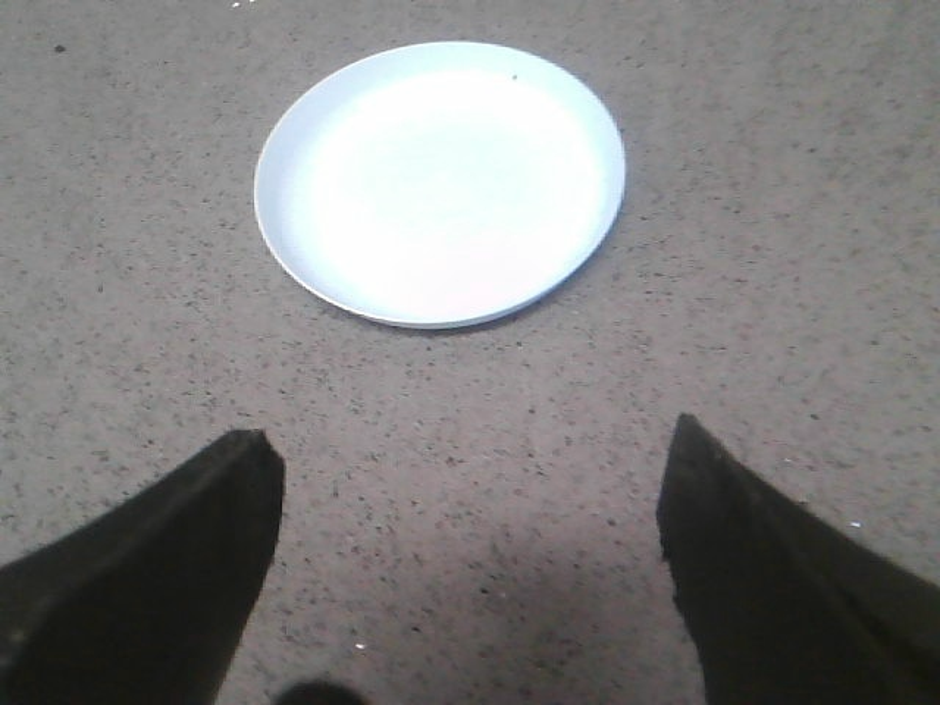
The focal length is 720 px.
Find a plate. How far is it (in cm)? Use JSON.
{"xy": [442, 179], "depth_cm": 38.2}
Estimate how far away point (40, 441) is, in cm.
31.8
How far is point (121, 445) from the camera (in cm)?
31.4
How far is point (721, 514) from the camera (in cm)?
9.5
